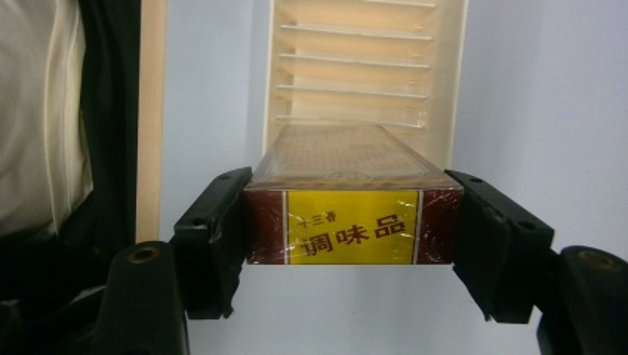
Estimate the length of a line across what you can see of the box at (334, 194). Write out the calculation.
True size ≈ 5.0 cm
Opposite edges: (245, 194), (461, 194)
Size in pixels = 461 − 245 = 216 px
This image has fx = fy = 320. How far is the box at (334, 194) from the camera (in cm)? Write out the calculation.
Distance from the camera = focal length × true size / size in pixels = 320 × 5.0 / 216 = 7.4 cm
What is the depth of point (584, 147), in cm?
32.3
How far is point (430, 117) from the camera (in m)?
0.260
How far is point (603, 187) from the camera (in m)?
0.327
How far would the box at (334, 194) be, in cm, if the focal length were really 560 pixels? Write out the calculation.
Distance from the camera = focal length × true size / size in pixels = 560 × 5.0 / 216 = 13.0 cm
